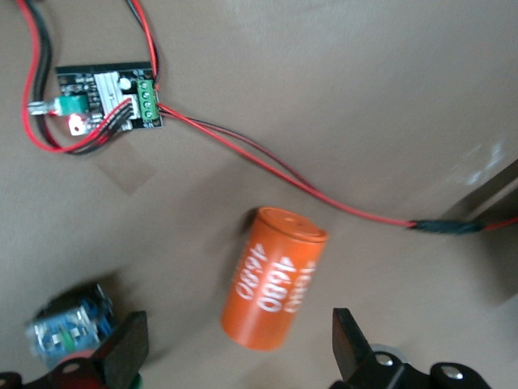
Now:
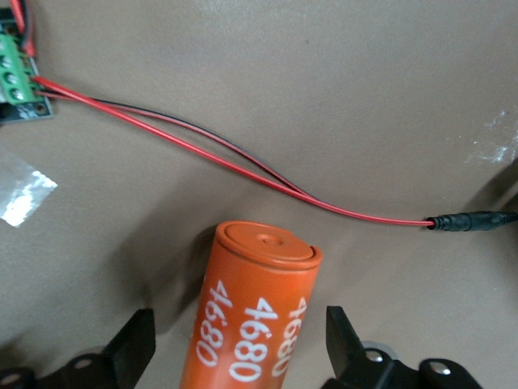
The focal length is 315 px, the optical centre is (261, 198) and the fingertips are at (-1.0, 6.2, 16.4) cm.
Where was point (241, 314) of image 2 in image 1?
[271, 266]
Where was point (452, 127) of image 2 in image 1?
[437, 154]
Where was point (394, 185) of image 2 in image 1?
[387, 193]
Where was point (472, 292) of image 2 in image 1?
[443, 282]
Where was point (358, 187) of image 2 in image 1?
[360, 192]
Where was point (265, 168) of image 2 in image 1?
[294, 173]
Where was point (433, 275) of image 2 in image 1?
[412, 265]
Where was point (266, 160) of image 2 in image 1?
[295, 167]
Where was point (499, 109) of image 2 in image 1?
[476, 143]
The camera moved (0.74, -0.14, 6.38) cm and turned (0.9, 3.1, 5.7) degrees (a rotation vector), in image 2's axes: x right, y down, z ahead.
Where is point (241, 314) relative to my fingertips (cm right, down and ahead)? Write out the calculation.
Same point in image 1: (271, 266)
Lens distortion: small
With the camera's turn undone = (271, 266) rotated by (-0.9, -3.1, -5.7) degrees = (261, 271)
Disparity in y = 271 - 314 = -43 px
Pixels from centre = 271 - 198 = 73 px
Depth = (focal length · move down - pixels from centre · move ahead) / disparity = (315 · (-0.14) - 73 · 6.38) / (-43) = (-44.1 - 465.74) / (-43) = -509.84 / (-43) = 11.9 cm
Right of the camera = (x - centre x) · depth / focal length = (241 - 261) · 11.9 / 315 = -0.8 cm
Down from the camera = (y - centre y) · depth / focal length = (314 - 198) · 11.9 / 315 = 4.4 cm
Offset = (right, down, depth) - fingertips = (-0.8, 4.4, 11.9) - (-1.0, 6.2, 16.4) = (0.2, -1.8, -4.5) cm
If I closed now, would that point be between the fingertips? no
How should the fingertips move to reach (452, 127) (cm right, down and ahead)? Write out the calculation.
Same point in image 1: (437, 154)
Lens distortion: small
With the camera's turn undone = (437, 154) rotated by (-0.9, -3.1, -5.7) degrees = (410, 144)
Disparity in x = 410 - 452 = -42 px
Pixels from centre = 410 - 261 = 149 px
Depth = (focal length · move right - pixels from centre · move ahead) / disparity = (315 · 0.74 - 149 · 6.38) / (-42) = (233.1 - 950.62) / (-42) = -717.52 / (-42) = 17.1 cm
Right of the camera = (x - centre x) · depth / focal length = (452 - 261) · 17.1 / 315 = 10.4 cm
Down from the camera = (y - centre y) · depth / focal length = (127 - 198) · 17.1 / 315 = -3.9 cm
Offset = (right, down, depth) - fingertips = (10.4, -3.9, 17.1) - (-1.0, 6.2, 16.4) = (11.4, -10.1, 0.7) cm
If I closed now, would that point be between the fingertips? no
